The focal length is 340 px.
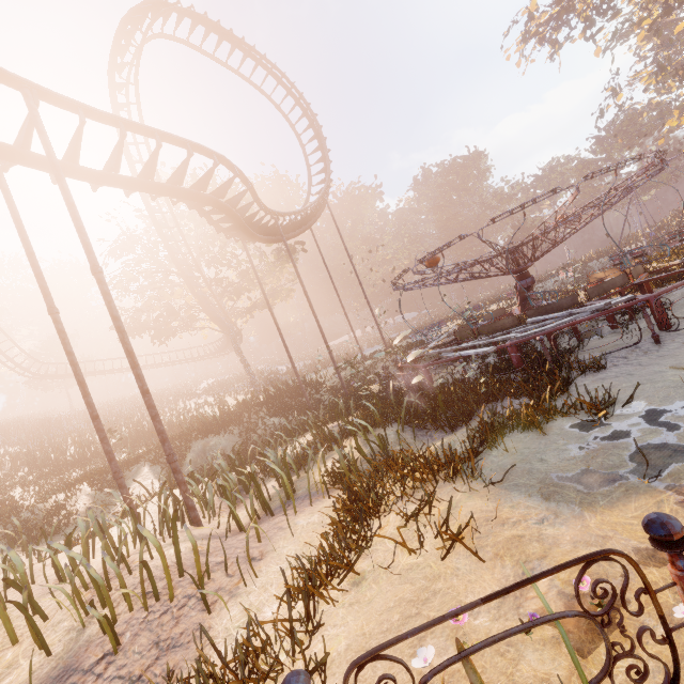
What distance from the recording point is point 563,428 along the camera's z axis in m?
5.32

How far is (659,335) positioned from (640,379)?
2869 millimetres

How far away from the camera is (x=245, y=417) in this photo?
1705 cm

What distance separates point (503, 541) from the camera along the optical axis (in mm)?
3471

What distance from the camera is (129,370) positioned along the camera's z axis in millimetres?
43500

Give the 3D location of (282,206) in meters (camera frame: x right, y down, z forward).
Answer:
(-12.92, -29.45, 74.50)

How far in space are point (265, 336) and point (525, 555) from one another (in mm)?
72150

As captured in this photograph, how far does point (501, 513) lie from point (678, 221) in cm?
4406

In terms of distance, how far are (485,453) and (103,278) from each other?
7779 millimetres

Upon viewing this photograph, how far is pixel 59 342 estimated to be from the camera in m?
47.2

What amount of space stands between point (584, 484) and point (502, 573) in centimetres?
154

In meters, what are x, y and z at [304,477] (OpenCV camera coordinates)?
(-0.91, 3.24, 8.20)

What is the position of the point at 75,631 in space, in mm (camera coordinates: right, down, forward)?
(-3506, 3801, 4496)

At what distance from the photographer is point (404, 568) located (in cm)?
367

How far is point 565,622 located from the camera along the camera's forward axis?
2.49 m

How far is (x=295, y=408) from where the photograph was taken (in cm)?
1688

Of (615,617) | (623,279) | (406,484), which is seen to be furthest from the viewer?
(623,279)

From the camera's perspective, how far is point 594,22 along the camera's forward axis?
86.7 feet

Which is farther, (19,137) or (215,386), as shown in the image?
(215,386)

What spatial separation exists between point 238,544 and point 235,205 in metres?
11.3

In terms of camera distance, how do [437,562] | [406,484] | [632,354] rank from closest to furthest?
[437,562]
[406,484]
[632,354]

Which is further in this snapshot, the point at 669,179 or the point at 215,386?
the point at 669,179

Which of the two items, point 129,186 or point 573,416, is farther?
point 129,186
